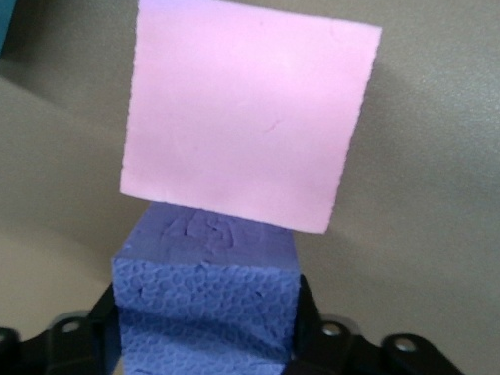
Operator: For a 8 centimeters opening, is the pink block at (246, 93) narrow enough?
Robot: Yep
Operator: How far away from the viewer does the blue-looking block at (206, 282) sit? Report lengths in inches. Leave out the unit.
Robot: 4.8
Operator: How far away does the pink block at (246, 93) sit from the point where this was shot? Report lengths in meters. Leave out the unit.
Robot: 0.102
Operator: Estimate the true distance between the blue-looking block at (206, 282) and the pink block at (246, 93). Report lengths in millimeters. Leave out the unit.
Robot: 60
